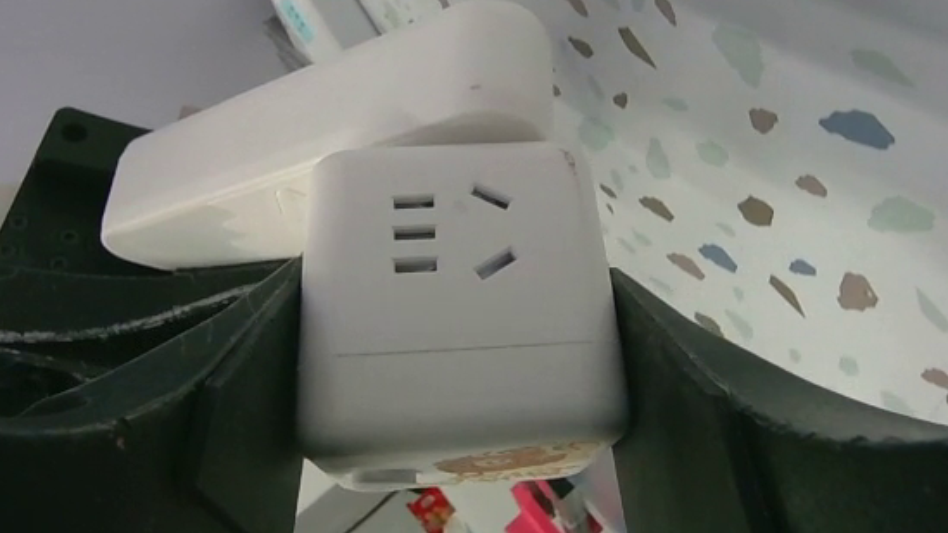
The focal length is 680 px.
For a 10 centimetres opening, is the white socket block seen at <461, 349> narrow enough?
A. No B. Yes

B.

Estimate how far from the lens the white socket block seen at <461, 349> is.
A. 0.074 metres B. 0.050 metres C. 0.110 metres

C.

